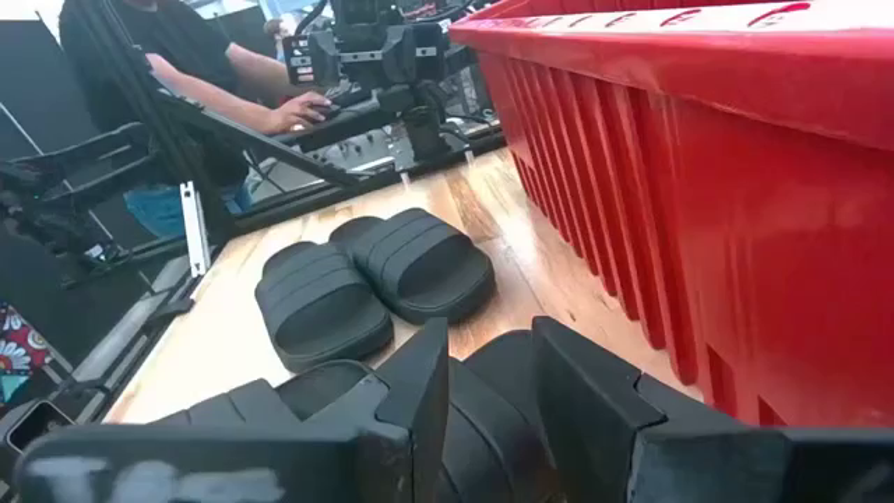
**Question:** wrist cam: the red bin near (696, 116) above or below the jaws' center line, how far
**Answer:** Up: 47 mm

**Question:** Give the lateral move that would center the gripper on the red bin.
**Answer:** Right: 65 mm

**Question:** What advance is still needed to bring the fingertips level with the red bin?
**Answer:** 48 mm

